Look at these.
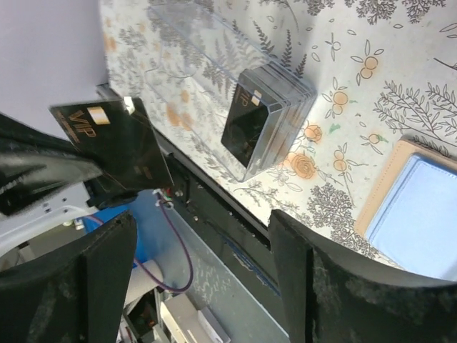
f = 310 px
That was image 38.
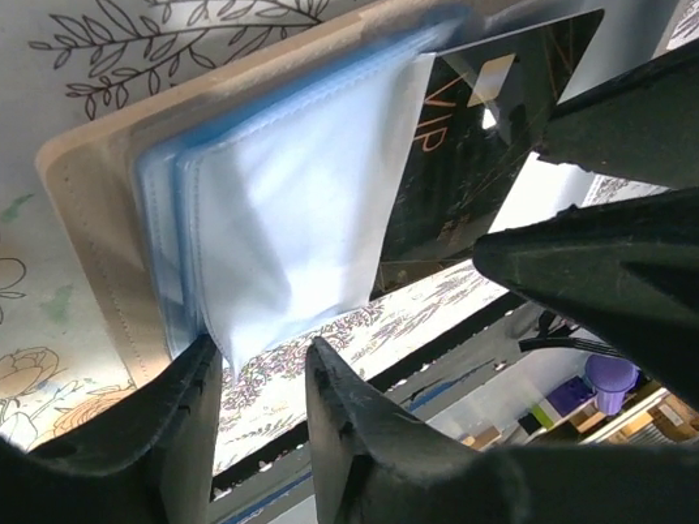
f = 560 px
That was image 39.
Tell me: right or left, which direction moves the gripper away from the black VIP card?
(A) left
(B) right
(A) left
